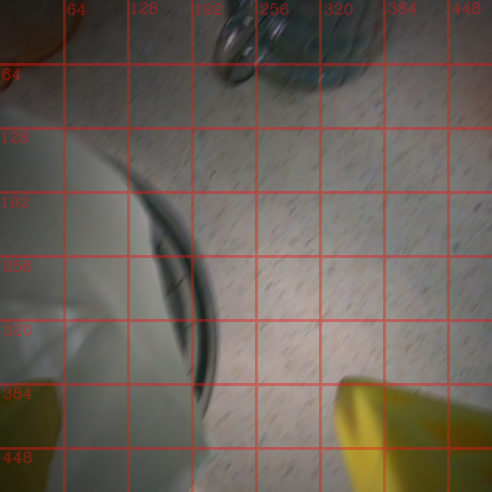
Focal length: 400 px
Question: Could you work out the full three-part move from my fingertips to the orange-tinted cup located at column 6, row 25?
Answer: Left by 5.3 inches, then up by 3.6 inches, then forward by 10.2 inches.

